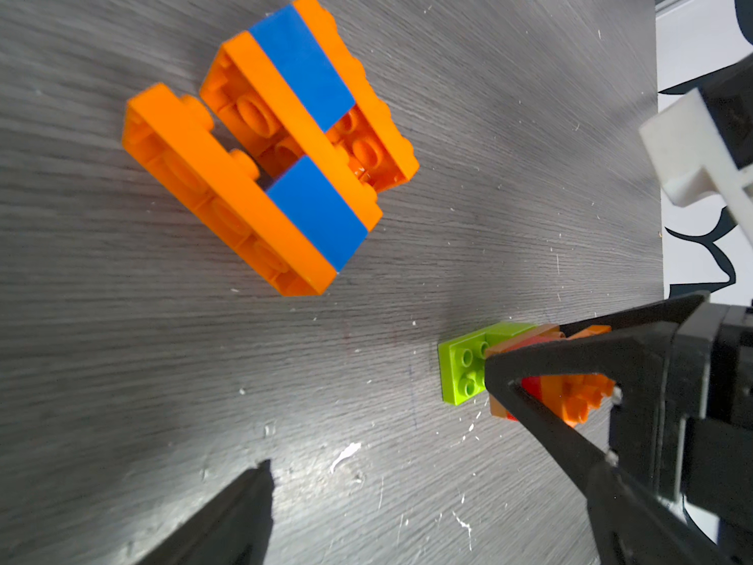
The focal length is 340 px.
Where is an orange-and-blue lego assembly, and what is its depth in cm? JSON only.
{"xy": [288, 92], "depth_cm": 10.6}
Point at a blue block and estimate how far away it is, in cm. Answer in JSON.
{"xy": [288, 43], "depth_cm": 10.6}
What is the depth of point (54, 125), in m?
0.09
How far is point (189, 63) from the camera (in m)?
0.11
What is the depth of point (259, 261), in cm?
12.5
